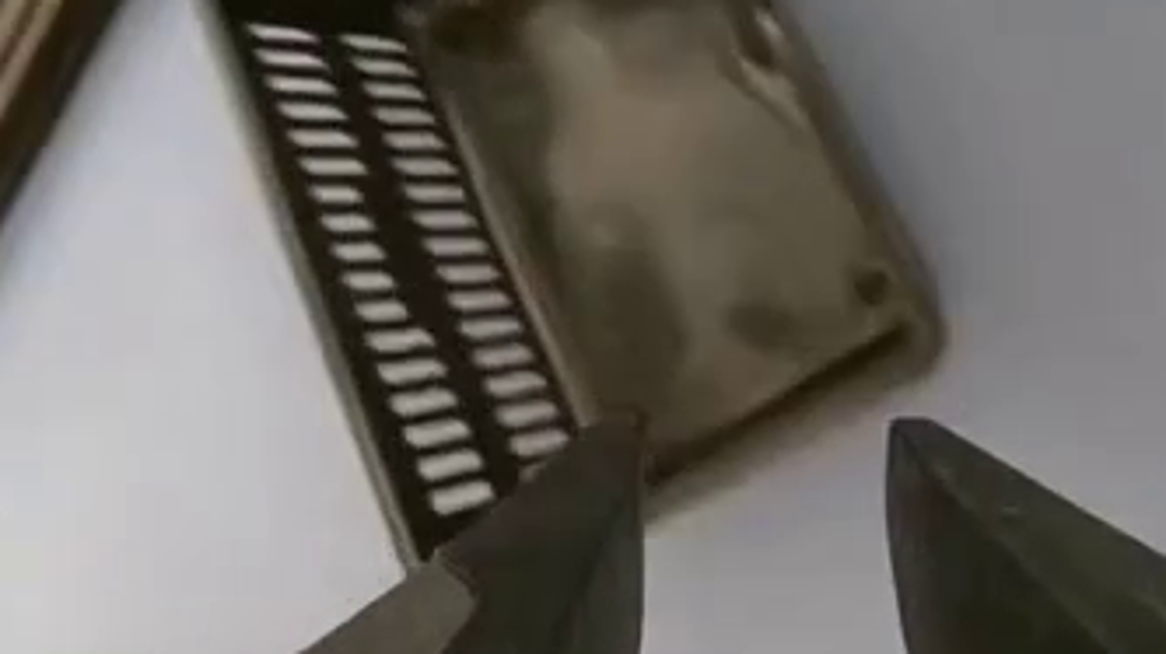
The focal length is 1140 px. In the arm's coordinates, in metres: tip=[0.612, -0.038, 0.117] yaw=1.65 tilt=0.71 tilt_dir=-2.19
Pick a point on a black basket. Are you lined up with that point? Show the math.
Black basket: pixel (600, 243)
Where the gripper would land if lowered straight down: (1064, 431)
Error right in the picture ≈ -0.095 m
Error up in the picture ≈ 0.039 m
Picture right, in the arm's axes = (cos(yaw), sin(yaw)) = (cos(1.65), sin(1.65)) = (-0.079, 0.997)
Picture up, in the arm's axes = (-sin(yaw), cos(yaw)) = (-0.997, -0.079)
Move = error right × picture right + error up × picture up = -0.095 × (-0.079, 0.997) + 0.039 × (-0.997, -0.079) = (-0.031, -0.098) m
New position = tip + move = (0.612, -0.038) + (-0.031, -0.098) = (0.581, -0.136) m
Length of the move = √((-0.031)² + (-0.098)²) = 0.103 m
Lined up (within 0.02 m)? 0.103 ≥ 0.02, so no
